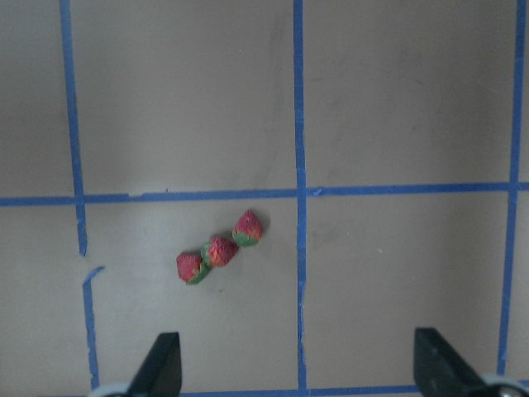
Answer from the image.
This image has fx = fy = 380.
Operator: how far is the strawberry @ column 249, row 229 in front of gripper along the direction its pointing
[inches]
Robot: Something like 9.8 in.
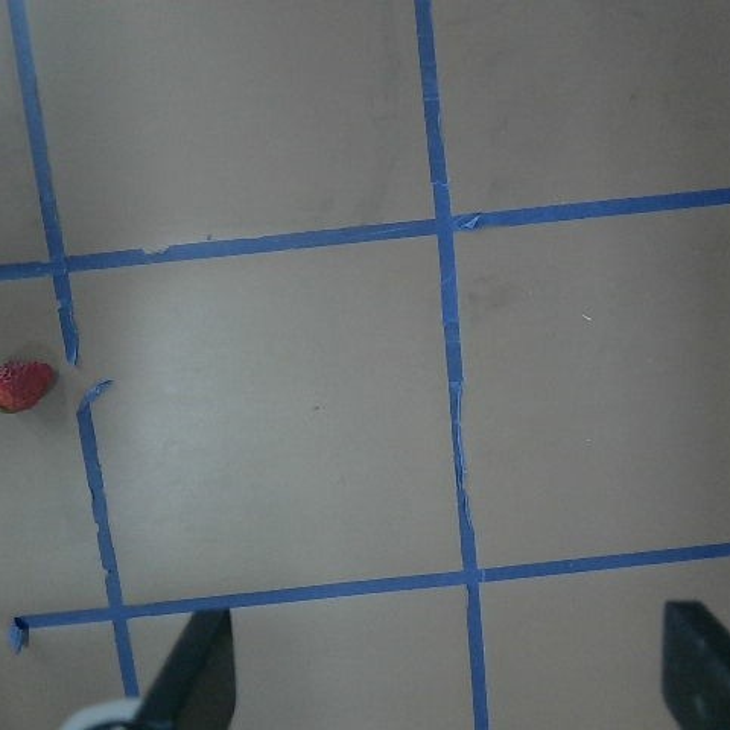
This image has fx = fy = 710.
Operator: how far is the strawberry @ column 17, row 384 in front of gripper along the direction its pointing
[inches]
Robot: Something like 10.8 in.
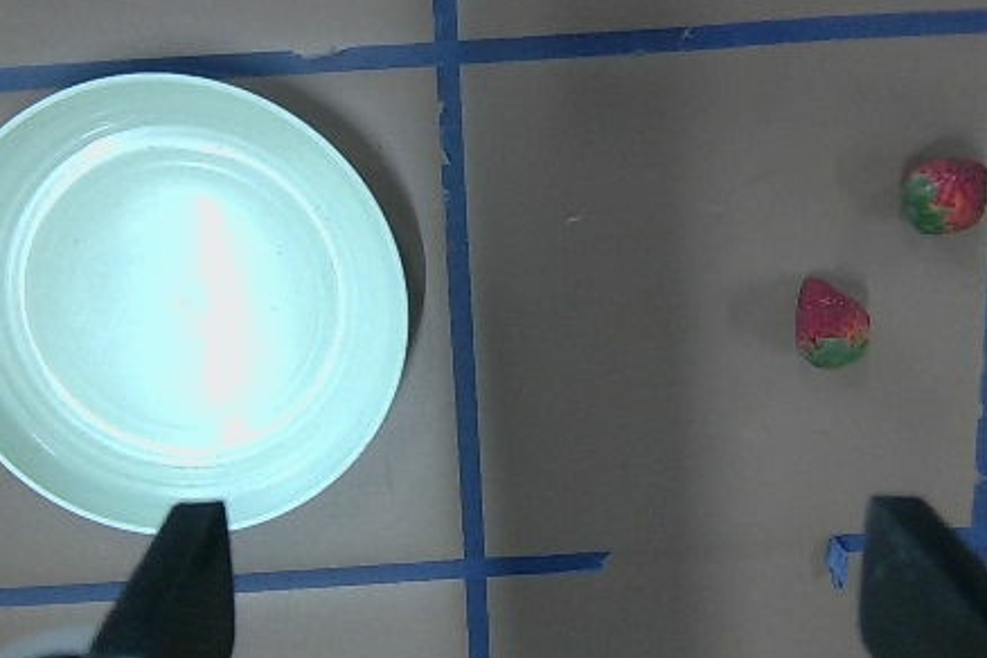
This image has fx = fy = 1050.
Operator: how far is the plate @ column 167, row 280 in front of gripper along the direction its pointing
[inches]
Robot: Something like 11.4 in.
